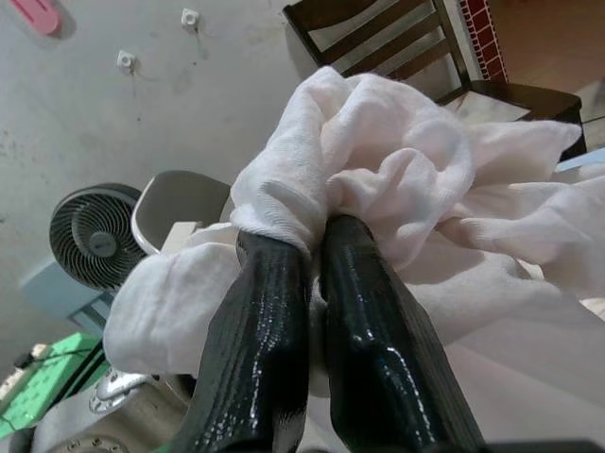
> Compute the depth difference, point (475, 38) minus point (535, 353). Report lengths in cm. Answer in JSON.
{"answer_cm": 80.3}
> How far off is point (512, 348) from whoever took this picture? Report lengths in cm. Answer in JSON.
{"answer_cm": 10.3}
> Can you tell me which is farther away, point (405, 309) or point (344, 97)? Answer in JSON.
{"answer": "point (344, 97)"}
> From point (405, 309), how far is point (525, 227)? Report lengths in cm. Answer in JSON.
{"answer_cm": 7.0}
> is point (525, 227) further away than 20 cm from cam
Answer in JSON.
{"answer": false}
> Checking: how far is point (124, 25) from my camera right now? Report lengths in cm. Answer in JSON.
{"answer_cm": 100.2}
